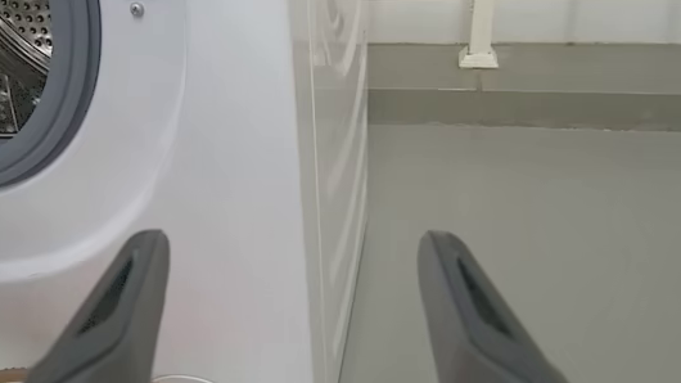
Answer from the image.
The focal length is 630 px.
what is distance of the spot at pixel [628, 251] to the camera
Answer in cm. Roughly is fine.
88
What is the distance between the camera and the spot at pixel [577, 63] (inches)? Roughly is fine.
50
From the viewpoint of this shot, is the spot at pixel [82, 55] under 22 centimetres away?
No
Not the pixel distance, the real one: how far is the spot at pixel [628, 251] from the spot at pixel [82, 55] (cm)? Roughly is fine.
75
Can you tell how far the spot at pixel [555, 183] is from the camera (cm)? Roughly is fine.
103
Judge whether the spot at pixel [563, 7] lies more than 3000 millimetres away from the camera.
No
